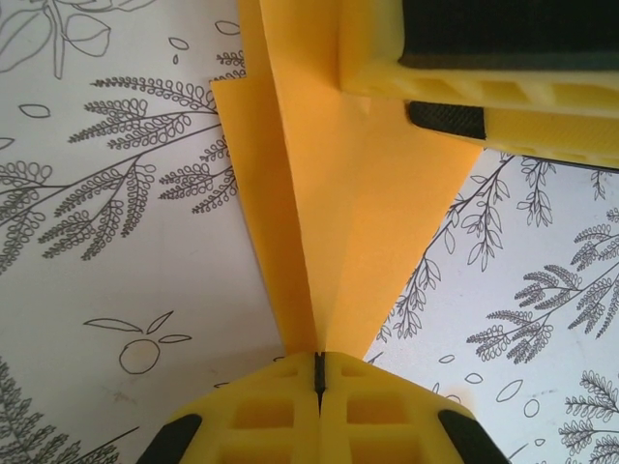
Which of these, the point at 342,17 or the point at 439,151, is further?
the point at 439,151

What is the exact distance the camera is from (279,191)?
93 mm

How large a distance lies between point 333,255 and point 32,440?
0.08m

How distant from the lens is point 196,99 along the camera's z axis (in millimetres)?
91

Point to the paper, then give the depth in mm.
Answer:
[338, 222], 98 mm

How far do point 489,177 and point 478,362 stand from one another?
57 millimetres

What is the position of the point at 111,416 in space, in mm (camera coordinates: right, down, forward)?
(-45, 41, 84)

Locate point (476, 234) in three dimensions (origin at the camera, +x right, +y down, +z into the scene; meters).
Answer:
(0.050, 0.001, 0.115)

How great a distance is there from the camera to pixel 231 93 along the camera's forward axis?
91 mm

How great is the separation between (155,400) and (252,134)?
0.219ft

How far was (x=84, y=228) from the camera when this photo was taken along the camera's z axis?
0.08m

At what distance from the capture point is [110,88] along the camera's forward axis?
0.09m

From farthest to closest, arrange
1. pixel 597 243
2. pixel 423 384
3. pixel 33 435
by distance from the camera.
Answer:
pixel 597 243 > pixel 423 384 > pixel 33 435

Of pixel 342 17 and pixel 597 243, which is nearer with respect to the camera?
pixel 342 17

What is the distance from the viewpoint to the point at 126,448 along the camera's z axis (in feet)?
0.28

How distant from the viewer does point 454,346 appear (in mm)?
112

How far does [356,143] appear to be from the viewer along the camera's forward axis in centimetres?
10.0
